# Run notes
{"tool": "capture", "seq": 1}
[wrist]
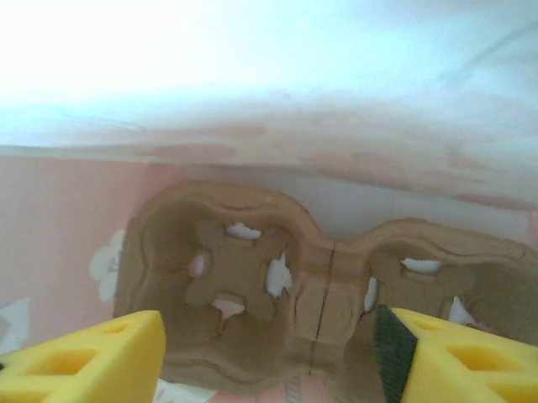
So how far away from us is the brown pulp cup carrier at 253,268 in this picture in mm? about 215 mm
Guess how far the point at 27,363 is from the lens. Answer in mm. about 64 mm
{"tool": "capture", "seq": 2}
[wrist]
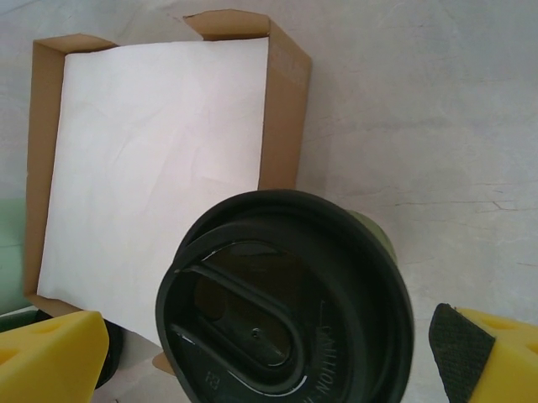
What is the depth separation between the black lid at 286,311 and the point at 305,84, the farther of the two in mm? about 112 mm
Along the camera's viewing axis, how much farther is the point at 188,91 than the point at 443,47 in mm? about 27 mm
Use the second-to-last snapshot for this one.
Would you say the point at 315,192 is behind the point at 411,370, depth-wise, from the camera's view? yes
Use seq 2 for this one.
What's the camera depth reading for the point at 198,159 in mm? about 205 mm
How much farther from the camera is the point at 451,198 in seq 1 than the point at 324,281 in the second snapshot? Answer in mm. 104 mm
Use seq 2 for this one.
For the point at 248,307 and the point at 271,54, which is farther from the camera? the point at 271,54
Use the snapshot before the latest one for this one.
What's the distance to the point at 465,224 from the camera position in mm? about 192 mm
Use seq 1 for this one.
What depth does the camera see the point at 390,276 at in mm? about 200 mm
